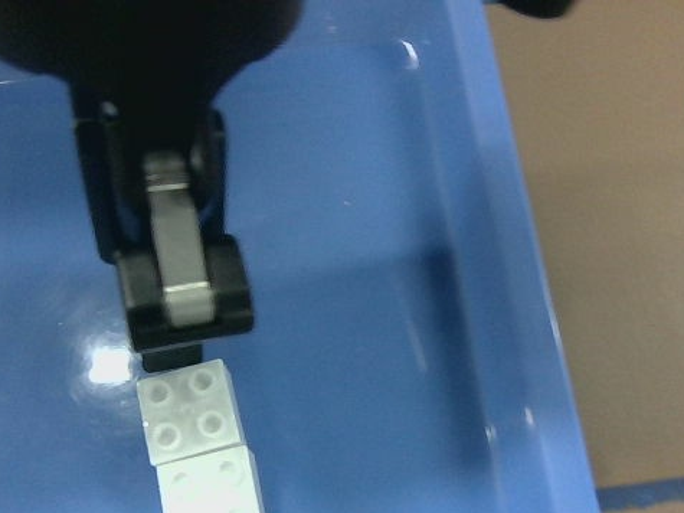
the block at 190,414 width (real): 32mm
